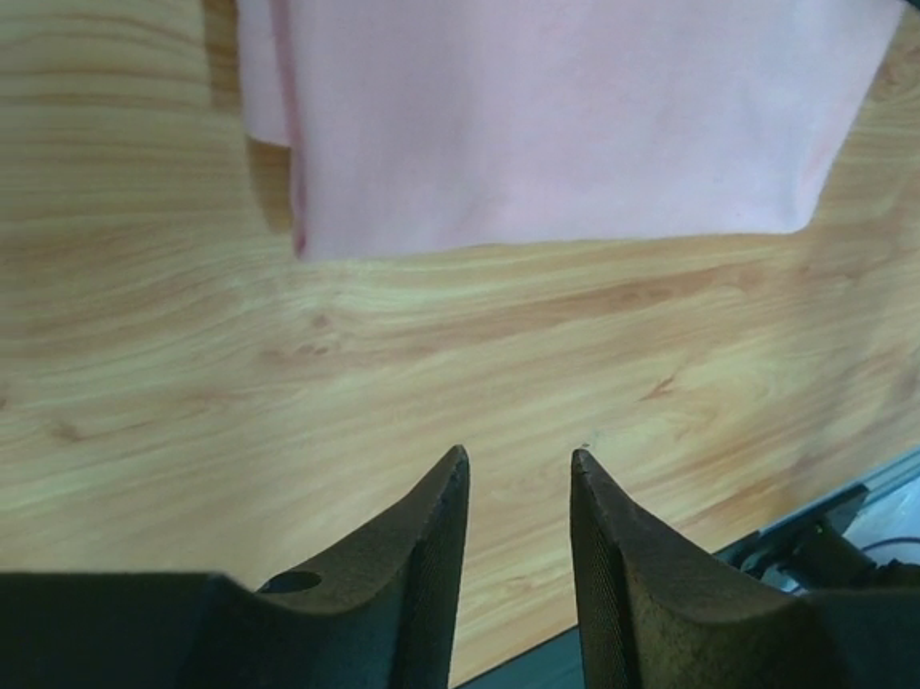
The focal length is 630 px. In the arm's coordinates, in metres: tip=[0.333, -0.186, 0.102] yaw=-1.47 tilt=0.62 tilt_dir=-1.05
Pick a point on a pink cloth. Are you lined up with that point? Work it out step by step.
Pink cloth: at (450, 119)
Spot straight below the gripper: (371, 305)
Error right in the image ~ 0.025 m
Error up in the image ~ 0.061 m
Image right, in the arm's axes = (cos(yaw), sin(yaw)) = (cos(-1.47), sin(-1.47)) = (0.101, -0.995)
Image up, in the arm's axes = (-sin(yaw), cos(yaw)) = (0.995, 0.101)
Move = error right * image right + error up * image up = 0.025 * (0.101, -0.995) + 0.061 * (0.995, 0.101) = (0.063, -0.019) m
Target = tip + move = (0.333, -0.186) + (0.063, -0.019) = (0.396, -0.205) m
Length of the move = sqrt(0.063**2 + (-0.019)**2) = 0.066 m
Lined up (within 0.02 m)? 0.066 >= 0.02, so no
